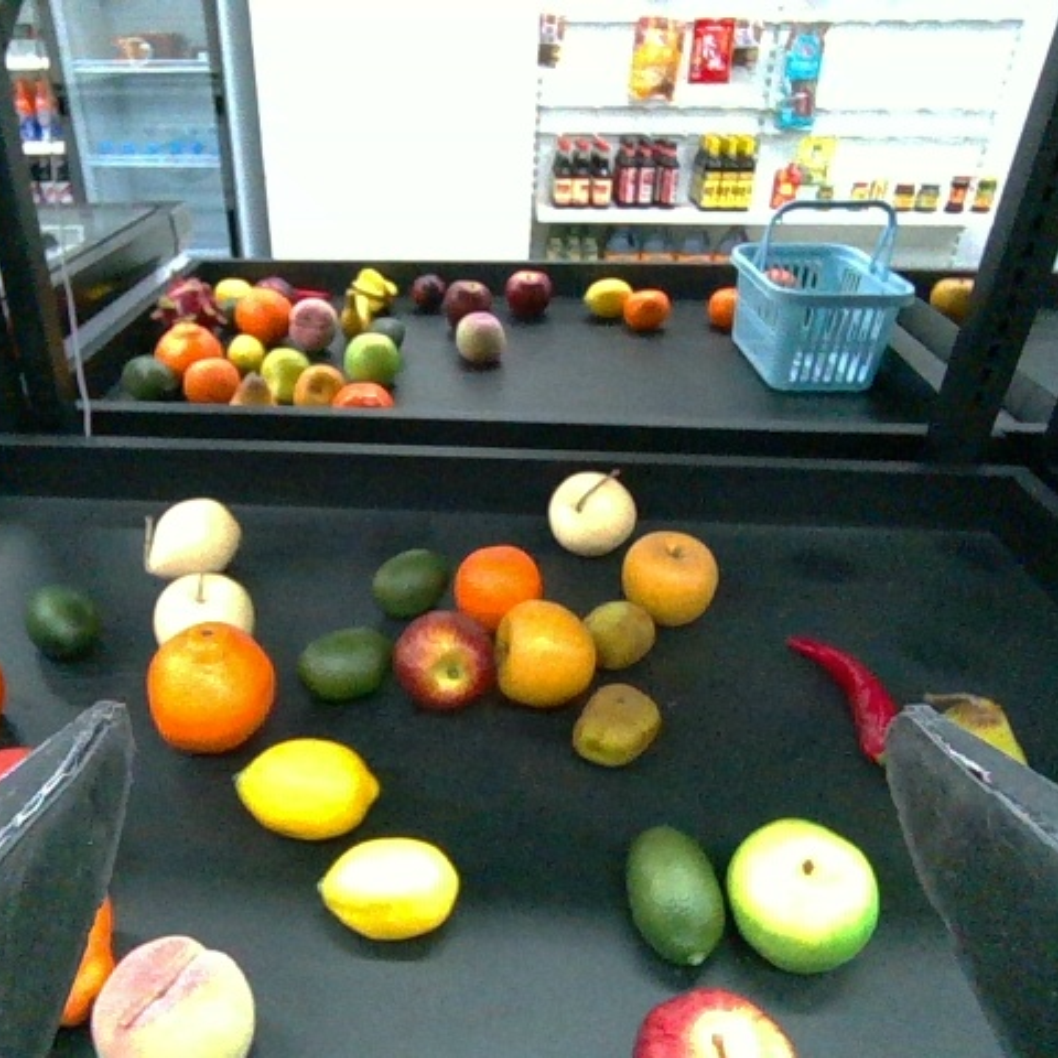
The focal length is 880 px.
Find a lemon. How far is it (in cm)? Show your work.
Location: (389, 887)
Endpoints: (350, 846), (436, 932)
Span in pixels = √((436 - 350)² + (932 - 846)²) = 122 px
Actual span ≈ 7.3 cm
Distance from the camera = focal length · actual span / span in pixels = 880 · 7.3 / 122 = 52.7 cm
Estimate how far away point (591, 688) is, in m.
0.733
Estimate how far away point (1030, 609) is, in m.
0.816
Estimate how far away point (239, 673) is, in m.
0.657
